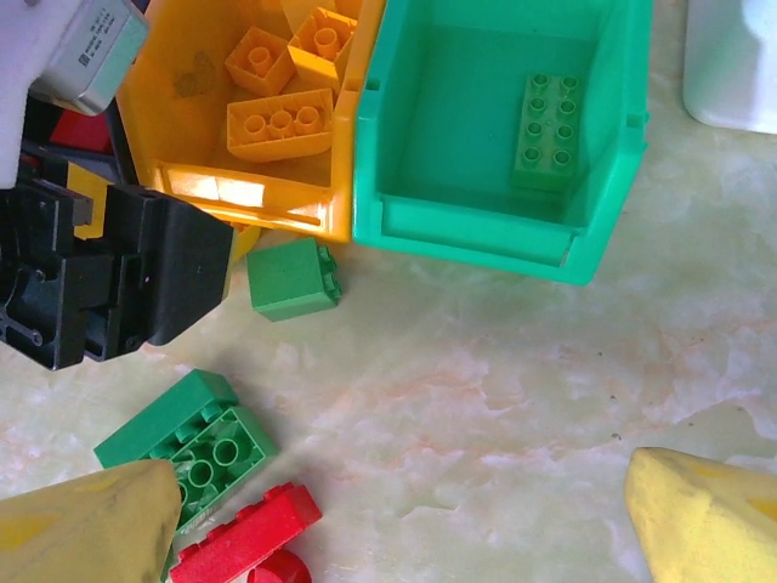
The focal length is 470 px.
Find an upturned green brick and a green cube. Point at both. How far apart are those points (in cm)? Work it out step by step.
Upturned green brick: pixel (200, 437), depth ≈ 23.8 cm
Green cube: pixel (291, 277), depth ≈ 24.4 cm
Offset across the image ≈ 9.3 cm
Depth offset = 24.4 − 23.8 = 0.6 cm
Distance = √(offset across the image² + depth offset²) = √(9.3² + 0.6²) = 9.3 cm
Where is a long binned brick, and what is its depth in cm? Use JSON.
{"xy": [279, 124], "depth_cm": 28.2}
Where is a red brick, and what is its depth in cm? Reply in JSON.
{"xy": [243, 535], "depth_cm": 21.3}
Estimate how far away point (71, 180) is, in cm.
16.8
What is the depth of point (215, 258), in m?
0.202
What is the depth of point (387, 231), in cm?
23.8
